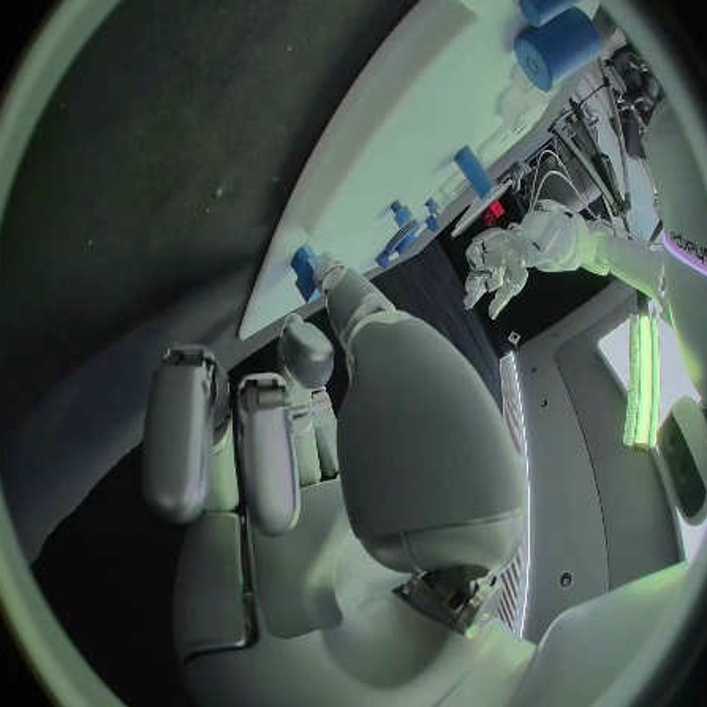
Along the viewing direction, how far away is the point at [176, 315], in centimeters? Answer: That's 8.9 cm.
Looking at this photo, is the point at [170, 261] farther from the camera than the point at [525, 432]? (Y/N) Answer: N
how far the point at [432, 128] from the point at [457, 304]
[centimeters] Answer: Around 225.6 cm.
